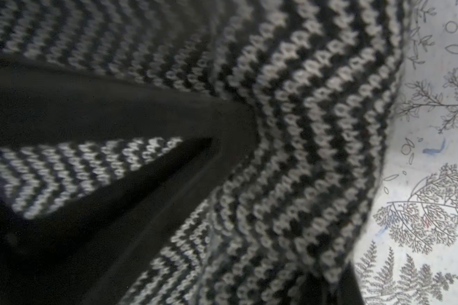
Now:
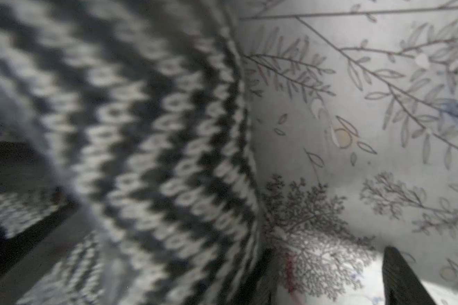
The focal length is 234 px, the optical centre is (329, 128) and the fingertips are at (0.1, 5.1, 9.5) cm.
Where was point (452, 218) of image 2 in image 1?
[407, 107]
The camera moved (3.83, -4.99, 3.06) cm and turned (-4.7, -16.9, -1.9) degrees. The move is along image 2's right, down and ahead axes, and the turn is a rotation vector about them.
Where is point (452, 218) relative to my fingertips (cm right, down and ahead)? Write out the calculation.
In image 1: (407, 107)
Lens distortion: small
Corrected for the turn = (407, 107) rotated by (4.7, 16.9, 1.9) degrees = (498, 87)
Disparity in y = 87 − 218 = -131 px
Pixels from centre = 87 − 128 = -41 px
Depth = (focal length × move down − pixels from centre × move ahead) / disparity = (234 × (-4.99) − (-41) × 3.06) / (-131) = (-1167.66 − (-125.46)) / (-131) = -1042.2 / (-131) = 8.0 cm
Right of the camera ≈ 4.2 cm
Down from the camera ≈ 2.9 cm
From the fingertips = (right, down, depth) − fingertips = (4.2, 2.9, 8.0) − (0.1, 5.1, 9.5) = (4.1, -2.2, -1.5) cm
Is that point where the fingertips would close? no
